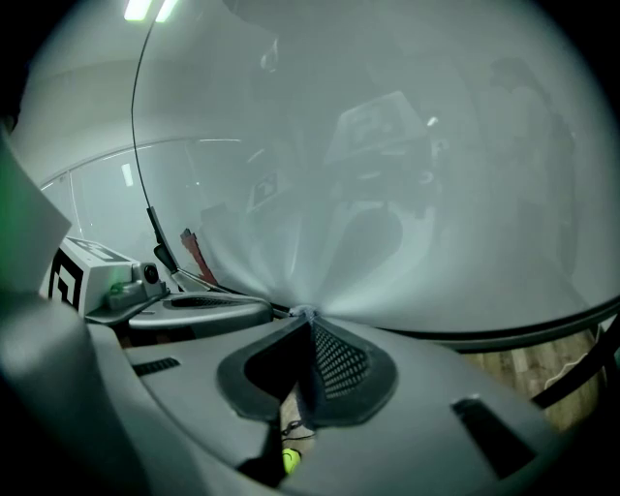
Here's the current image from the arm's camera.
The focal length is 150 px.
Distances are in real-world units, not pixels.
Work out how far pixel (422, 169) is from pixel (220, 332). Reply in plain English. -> In the real scene, pixel (422, 169) and pixel (220, 332) are separated by 17.4 cm, point to point.
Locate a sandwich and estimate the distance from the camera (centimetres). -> This image doesn't seem to have a sandwich in it.
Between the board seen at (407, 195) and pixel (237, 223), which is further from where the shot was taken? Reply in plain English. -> Comparing how far pixel (237, 223) and the board seen at (407, 195) are from the camera, the farther is pixel (237, 223).
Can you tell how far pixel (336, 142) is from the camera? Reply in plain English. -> Along the camera's viewing axis, pixel (336, 142) is 9.5 cm out.
